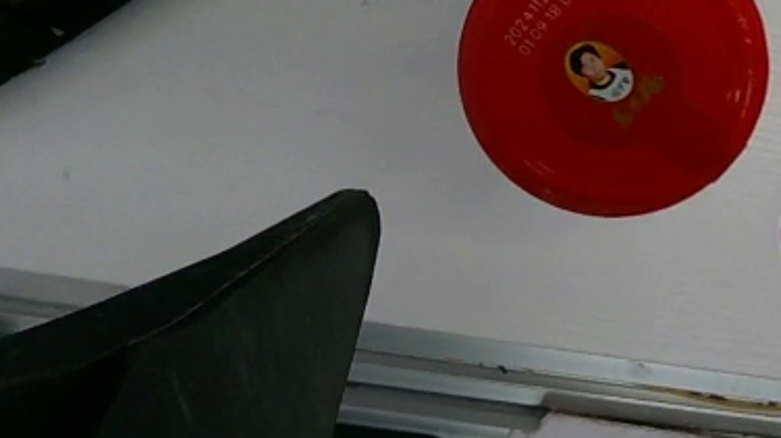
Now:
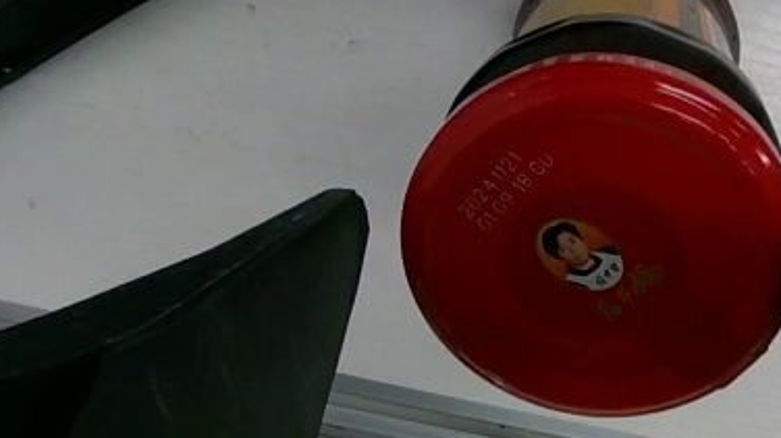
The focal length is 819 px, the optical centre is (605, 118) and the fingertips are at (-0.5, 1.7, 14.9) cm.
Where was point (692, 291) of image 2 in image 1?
[685, 97]
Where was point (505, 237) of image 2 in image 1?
[540, 60]
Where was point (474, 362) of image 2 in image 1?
[515, 172]
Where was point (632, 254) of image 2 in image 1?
[639, 68]
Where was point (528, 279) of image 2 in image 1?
[558, 96]
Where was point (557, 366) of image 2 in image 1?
[582, 172]
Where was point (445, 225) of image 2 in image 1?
[493, 58]
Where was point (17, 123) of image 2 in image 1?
[55, 95]
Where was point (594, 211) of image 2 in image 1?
[609, 34]
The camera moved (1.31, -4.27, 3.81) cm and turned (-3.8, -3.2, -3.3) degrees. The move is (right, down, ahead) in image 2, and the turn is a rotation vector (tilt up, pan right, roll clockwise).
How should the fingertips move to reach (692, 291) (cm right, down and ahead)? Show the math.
Same point in image 1: (685, 97)
Lens distortion: small
Without the rotation = (685, 97) rotated by (3.8, 3.2, 3.3) degrees = (735, 48)
Shift in y = 48 - 291 = -243 px
Pixels from centre = 48 - 118 = -70 px
Depth = (focal length · move down - pixels from centre · move ahead) / shift = (819 · (-4.27) - (-70) · 3.81) / (-243) = (-3497.13 - (-266.7)) / (-243) = -3230.43 / (-243) = 13.3 cm
Right of the camera = (x - centre x) · depth / focal length = (692 - 605) · 13.3 / 819 = 1.4 cm
Down from the camera = (y - centre y) · depth / focal length = (291 - 118) · 13.3 / 819 = 2.8 cm
Offset = (right, down, depth) - fingertips = (1.4, 2.8, 13.3) - (-0.5, 1.7, 14.9) = (1.9, 1.1, -1.6) cm
Between the fingers? yes
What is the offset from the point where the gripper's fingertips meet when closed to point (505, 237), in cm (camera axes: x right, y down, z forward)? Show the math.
Same point in image 1: (540, 60)
Lens distortion: small
Without the rotation = (540, 60) rotated by (3.8, 3.2, 3.3) degrees = (591, 3)
Shift in y = 3 - 237 = -234 px
Pixels from centre = 3 - 118 = -115 px
Depth = (focal length · move down - pixels from centre · move ahead) / shift = (819 · (-4.27) - (-115) · 3.81) / (-234) = (-3497.13 - (-438.15)) / (-234) = -3058.98 / (-234) = 13.1 cm
Right of the camera = (x - centre x) · depth / focal length = (505 - 605) · 13.1 / 819 = -1.6 cm
Down from the camera = (y - centre y) · depth / focal length = (237 - 118) · 13.1 / 819 = 1.9 cm
Offset = (right, down, depth) - fingertips = (-1.6, 1.9, 13.1) - (-0.5, 1.7, 14.9) = (-1.1, 0.2, -1.8) cm
Between the fingers? maybe
